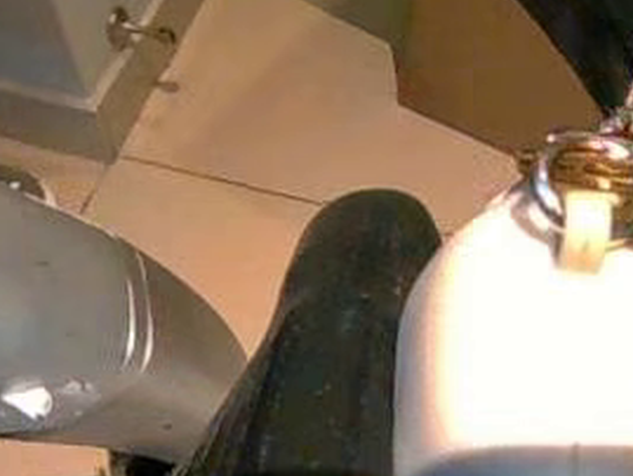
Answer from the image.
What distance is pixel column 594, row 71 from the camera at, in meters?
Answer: 0.094 meters
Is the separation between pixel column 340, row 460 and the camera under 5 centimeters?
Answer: no
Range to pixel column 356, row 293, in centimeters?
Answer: 7.4 centimeters
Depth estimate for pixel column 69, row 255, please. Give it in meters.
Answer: 0.369 meters
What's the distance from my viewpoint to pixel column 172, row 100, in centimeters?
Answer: 112.8 centimeters
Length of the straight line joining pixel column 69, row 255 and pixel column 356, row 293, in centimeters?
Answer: 30.9 centimeters
